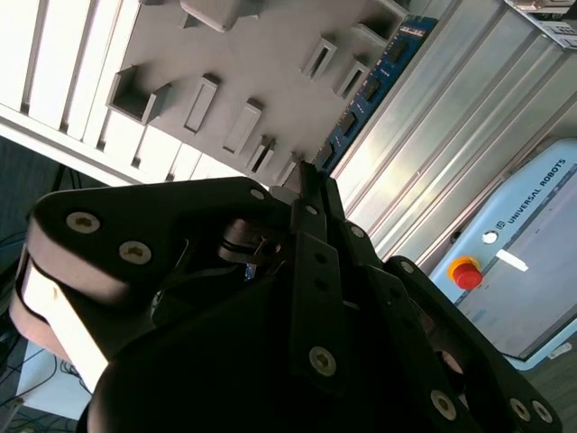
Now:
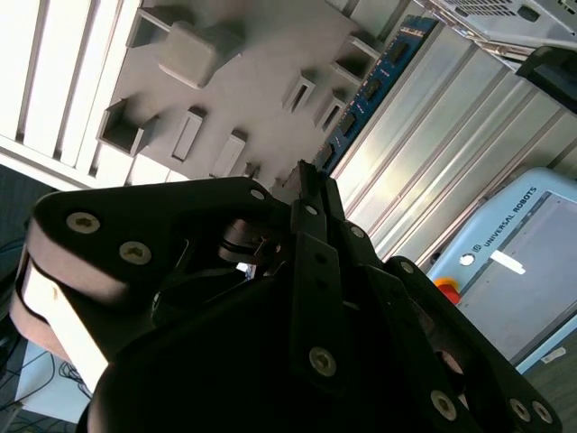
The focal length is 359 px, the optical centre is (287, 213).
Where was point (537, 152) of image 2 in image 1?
[566, 124]
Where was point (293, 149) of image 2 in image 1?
[310, 121]
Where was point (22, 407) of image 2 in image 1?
[23, 403]
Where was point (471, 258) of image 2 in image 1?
[494, 236]
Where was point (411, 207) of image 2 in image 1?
[431, 183]
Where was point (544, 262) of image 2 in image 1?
[569, 240]
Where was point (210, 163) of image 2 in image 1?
[224, 134]
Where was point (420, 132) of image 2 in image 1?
[443, 102]
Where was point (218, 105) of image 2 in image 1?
[233, 72]
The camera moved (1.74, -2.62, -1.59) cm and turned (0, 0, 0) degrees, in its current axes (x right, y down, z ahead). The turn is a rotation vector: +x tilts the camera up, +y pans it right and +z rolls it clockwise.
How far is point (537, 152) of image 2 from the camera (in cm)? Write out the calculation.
In image 1: (566, 124)
Lens distortion: small
Corrected for the turn = (566, 124) rotated by (0, 0, 0) degrees = (566, 124)
Parallax in x = 566 - 537 = 29 px
Pixels from centre = 566 - 287 = 279 px
Depth = (focal length * move right - pixels from centre * move ahead) / parallax = (359 * 1.74 - 279 * (-1.59)) / 29 = (624.66 - (-443.61)) / 29 = 1068.27 / 29 = 36.8 cm
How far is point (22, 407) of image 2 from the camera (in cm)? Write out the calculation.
In image 1: (23, 403)
Lens distortion: small
Corrected for the turn = (23, 403) rotated by (0, 0, 0) degrees = (23, 403)
Parallax in y = 403 - 407 = -4 px, too small to triangulate
Estimated depth: about 176.7 cm
